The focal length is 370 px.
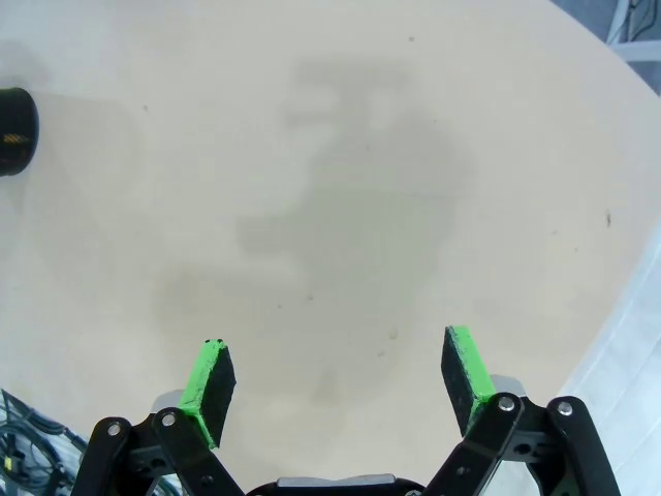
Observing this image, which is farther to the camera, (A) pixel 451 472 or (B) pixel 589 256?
(B) pixel 589 256

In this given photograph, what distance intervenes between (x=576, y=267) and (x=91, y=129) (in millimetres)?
435

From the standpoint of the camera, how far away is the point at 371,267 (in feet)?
0.948

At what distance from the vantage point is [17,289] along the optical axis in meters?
0.282

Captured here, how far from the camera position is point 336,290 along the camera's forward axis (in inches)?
11.61

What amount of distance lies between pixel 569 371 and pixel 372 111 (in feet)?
1.117

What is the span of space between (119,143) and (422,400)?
0.353 meters

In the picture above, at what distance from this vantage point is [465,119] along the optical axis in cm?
25.2

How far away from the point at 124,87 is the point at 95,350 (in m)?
0.245

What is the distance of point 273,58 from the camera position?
233mm

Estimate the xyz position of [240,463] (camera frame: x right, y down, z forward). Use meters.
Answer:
(-0.103, 0.234, 0.368)

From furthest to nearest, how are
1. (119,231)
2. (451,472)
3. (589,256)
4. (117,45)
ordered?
(589,256), (119,231), (117,45), (451,472)

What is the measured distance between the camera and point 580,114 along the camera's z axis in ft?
0.817

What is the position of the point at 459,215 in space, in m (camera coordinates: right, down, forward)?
(0.099, -0.031, 0.277)

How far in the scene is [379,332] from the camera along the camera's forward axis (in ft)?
1.016

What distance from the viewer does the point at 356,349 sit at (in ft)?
1.035

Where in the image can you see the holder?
(17, 116)

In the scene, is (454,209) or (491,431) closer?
(491,431)
